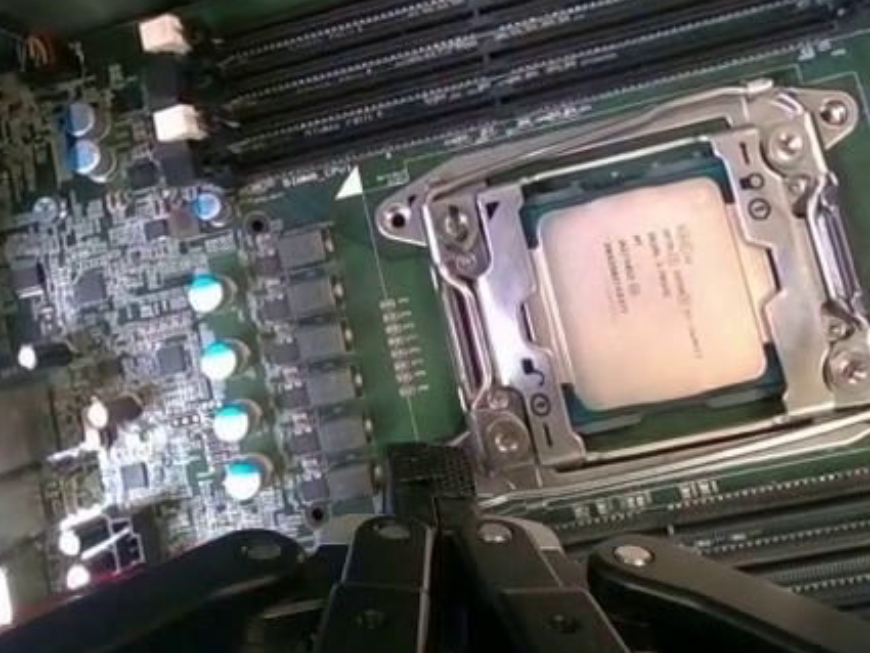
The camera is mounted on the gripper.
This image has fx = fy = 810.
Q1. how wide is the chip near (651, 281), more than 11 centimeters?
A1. No.

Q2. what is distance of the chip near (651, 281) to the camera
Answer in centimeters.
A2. 16.3 centimeters.

